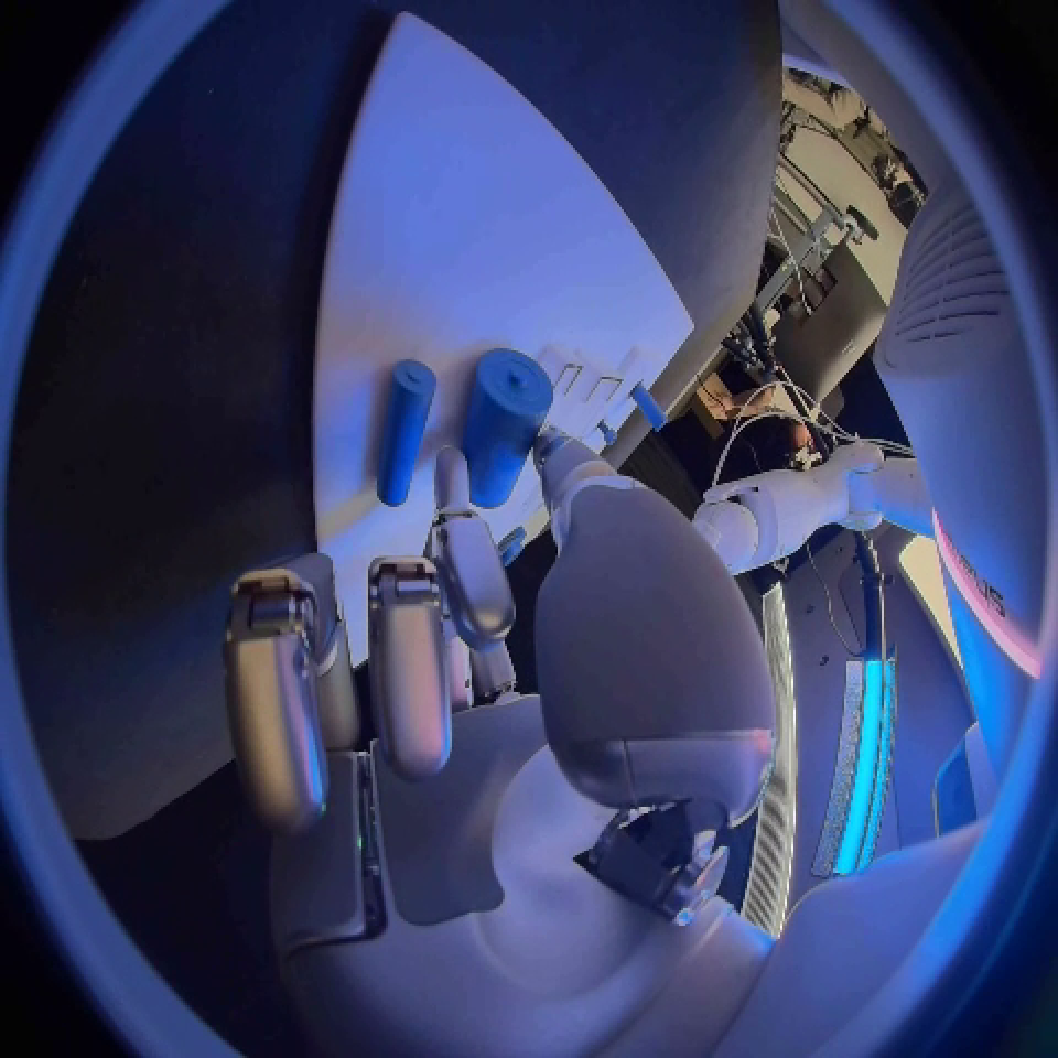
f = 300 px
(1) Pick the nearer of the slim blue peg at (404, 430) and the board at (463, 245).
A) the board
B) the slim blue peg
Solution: A
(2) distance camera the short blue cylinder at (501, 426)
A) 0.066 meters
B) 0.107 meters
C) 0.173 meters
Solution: B
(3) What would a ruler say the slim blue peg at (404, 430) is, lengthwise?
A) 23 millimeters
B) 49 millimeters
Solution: B
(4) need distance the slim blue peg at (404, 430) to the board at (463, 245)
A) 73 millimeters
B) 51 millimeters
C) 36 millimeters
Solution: B
